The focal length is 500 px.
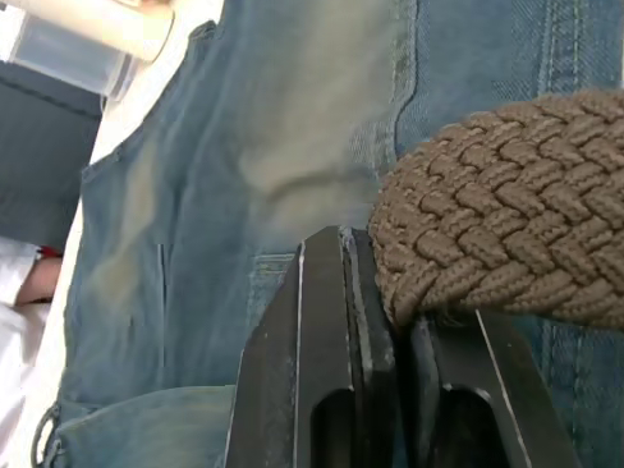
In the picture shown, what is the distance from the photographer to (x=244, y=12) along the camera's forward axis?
1.091 feet

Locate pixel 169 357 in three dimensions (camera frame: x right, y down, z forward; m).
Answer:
(-0.080, 0.069, 0.286)

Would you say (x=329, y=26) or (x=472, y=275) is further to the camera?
(x=329, y=26)

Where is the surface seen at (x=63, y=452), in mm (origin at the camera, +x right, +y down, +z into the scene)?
(-160, 141, 335)

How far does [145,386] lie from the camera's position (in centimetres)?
31.0

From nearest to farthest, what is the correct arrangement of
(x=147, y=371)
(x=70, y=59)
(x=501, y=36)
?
(x=501, y=36)
(x=147, y=371)
(x=70, y=59)

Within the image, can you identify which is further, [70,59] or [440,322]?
[70,59]

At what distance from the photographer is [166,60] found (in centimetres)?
53.0

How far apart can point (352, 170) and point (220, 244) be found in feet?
0.330

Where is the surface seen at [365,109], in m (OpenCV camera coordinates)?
(0.022, -0.054, 0.214)

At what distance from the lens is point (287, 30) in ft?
0.948

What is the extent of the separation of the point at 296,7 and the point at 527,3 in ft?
0.540

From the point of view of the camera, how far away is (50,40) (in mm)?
593

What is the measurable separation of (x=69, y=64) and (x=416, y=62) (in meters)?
0.559

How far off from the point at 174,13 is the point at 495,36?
47.5cm

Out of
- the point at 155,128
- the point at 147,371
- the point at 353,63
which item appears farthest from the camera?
the point at 155,128

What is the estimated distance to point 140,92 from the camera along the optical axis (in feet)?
1.992

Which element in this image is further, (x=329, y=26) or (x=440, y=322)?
(x=329, y=26)

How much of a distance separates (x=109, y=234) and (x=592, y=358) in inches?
17.34

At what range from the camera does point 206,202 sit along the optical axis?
0.965 feet

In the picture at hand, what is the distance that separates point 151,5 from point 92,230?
247 mm

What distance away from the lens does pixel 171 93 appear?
416mm

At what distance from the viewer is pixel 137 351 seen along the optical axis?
0.329 metres
